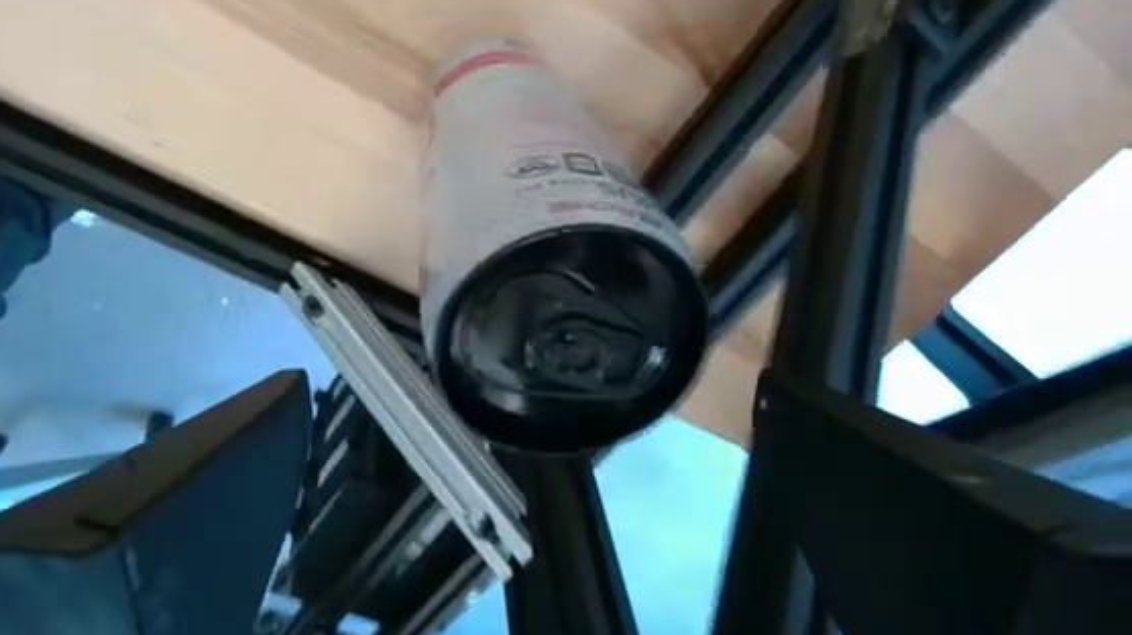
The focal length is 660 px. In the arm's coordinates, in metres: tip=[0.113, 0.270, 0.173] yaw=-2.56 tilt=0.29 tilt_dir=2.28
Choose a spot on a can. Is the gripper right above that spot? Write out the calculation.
Can: at (564, 300)
Spot straight below the gripper: (529, 322)
Error right in the picture ≈ 0.007 m
Error up in the picture ≈ 0.005 m
Picture right, in the arm's axes = (cos(yaw), sin(yaw)) = (cos(-2.56), sin(-2.56)) = (-0.836, -0.549)
Picture up, in the arm's axes = (-sin(yaw), cos(yaw)) = (0.549, -0.836)
Move = error right × picture right + error up × picture up = 0.007 × (-0.836, -0.549) + 0.005 × (0.549, -0.836) = (-0.003, -0.008) m
Target = tip + move = (0.113, 0.270) + (-0.003, -0.008) = (0.110, 0.262) m
Distance to move = √((-0.003)² + (-0.008)²) = 0.009 m
Lined up (within 0.02 m)? 0.009 < 0.02, so yes
